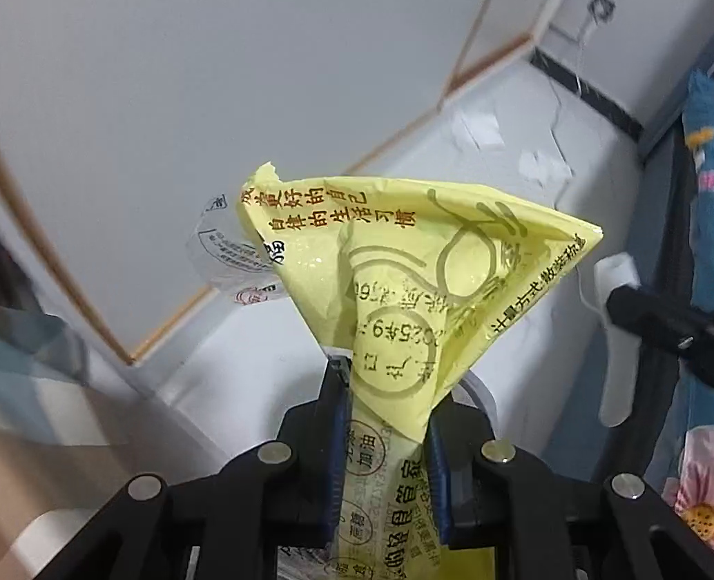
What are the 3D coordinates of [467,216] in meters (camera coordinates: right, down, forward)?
(0.025, -0.016, 0.092)

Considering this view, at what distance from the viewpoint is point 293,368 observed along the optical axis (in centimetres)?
66.5

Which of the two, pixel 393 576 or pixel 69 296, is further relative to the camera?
pixel 69 296

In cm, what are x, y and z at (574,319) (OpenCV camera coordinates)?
(45.2, 6.6, 80.3)

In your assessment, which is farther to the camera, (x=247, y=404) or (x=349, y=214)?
(x=247, y=404)

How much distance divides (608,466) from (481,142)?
848mm

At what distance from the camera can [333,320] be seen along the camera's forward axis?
97 mm

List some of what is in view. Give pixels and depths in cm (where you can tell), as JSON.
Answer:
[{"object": "crumpled yellow wrapper", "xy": [424, 273], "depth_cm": 9.3}, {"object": "white strip", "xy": [619, 342]}]

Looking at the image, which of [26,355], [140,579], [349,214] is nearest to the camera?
[140,579]

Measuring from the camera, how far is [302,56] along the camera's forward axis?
37.4 cm

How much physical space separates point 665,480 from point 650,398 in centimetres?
18.5

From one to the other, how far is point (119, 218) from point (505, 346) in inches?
26.26

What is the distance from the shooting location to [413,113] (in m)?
0.769

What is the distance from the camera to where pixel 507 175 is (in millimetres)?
985

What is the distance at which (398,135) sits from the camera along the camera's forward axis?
2.593 ft

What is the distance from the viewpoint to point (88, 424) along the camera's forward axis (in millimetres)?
300

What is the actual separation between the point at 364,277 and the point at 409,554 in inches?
2.89

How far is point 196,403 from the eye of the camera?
1.988ft
